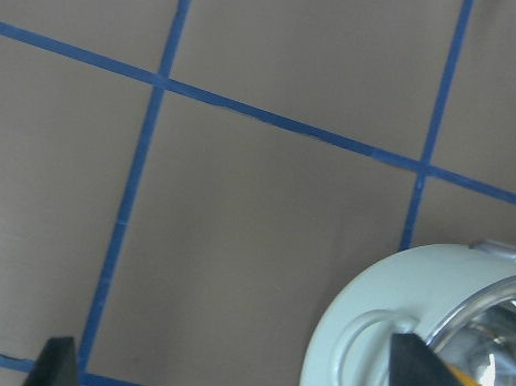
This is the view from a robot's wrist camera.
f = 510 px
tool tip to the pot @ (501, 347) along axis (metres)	0.24
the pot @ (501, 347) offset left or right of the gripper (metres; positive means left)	-0.24
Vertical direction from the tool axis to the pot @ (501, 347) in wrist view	down
